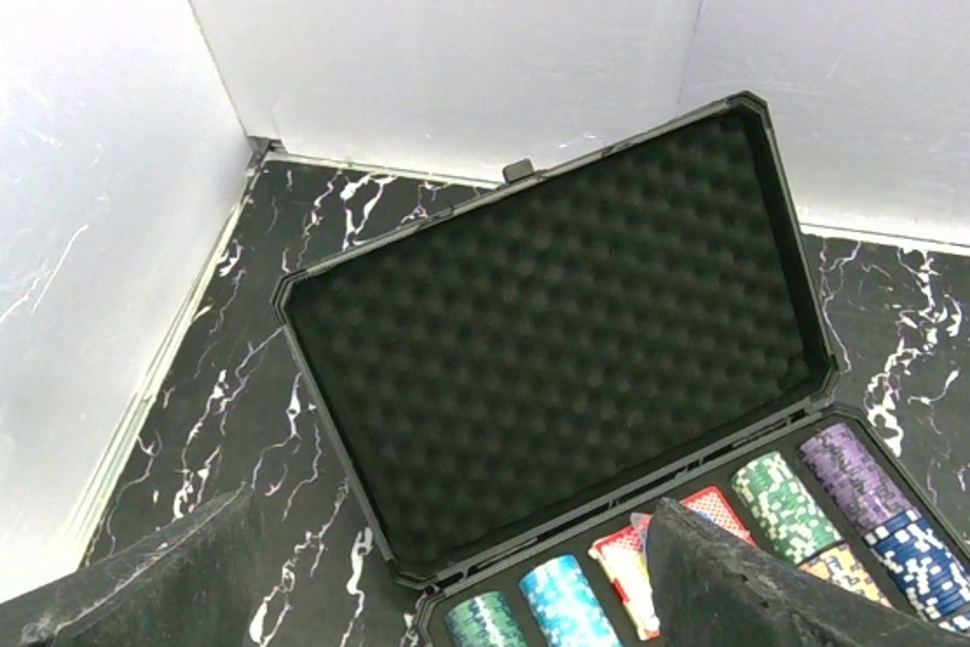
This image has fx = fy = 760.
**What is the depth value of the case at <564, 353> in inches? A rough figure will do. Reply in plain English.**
The camera is 19 inches from the case at <564, 353>.

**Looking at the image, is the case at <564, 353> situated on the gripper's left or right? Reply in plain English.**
Right, I think.

